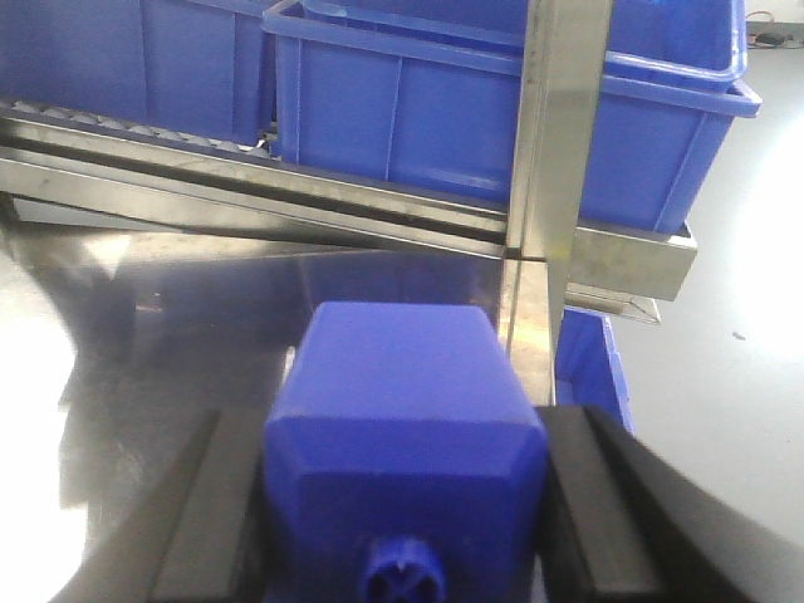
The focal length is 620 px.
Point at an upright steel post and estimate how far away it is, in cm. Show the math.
Location: (553, 151)
Edges: (510, 192), (580, 203)
Span in the image = √((580 - 510)² + (203 - 192)²) = 71 px
Actual span ≈ 6.6 cm
Distance = focal length × actual span / span in the image = 620 × 6.6 / 71 = 57.6 cm
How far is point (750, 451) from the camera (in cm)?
131.4
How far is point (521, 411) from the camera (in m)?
0.10
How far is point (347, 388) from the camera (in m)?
0.10
